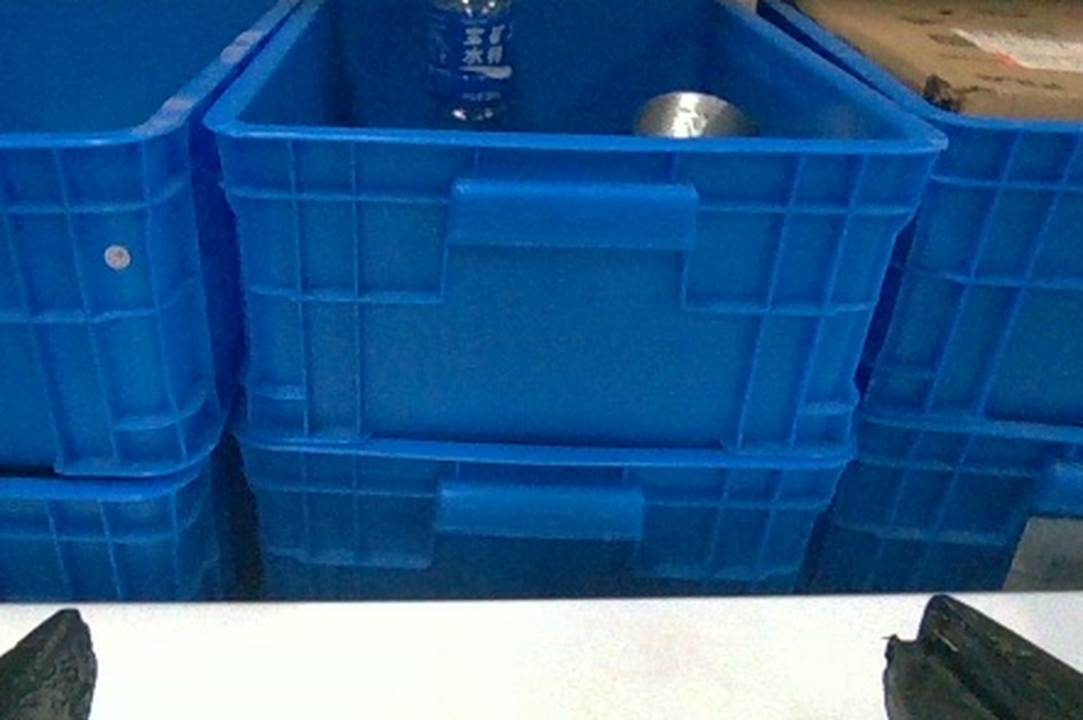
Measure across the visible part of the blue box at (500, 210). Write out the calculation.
Actual span ~ 29.6 cm
Opposite edges: (231, 202), (902, 224)
Span in pixels = sqrt((902 - 231)**2 + (224 - 202)**2) = 671 px
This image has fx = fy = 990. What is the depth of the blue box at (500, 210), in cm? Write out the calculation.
Distance from the camera = focal length * actual span / span in pixels = 990 * 29.6 / 671 = 43.7 cm
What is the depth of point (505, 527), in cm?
50.2
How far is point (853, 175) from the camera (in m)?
0.419
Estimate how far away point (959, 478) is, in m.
0.540
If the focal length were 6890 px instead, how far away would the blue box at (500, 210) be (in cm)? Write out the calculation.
Distance from the camera = focal length * actual span / span in pixels = 6890 * 29.6 / 671 = 303.9 cm
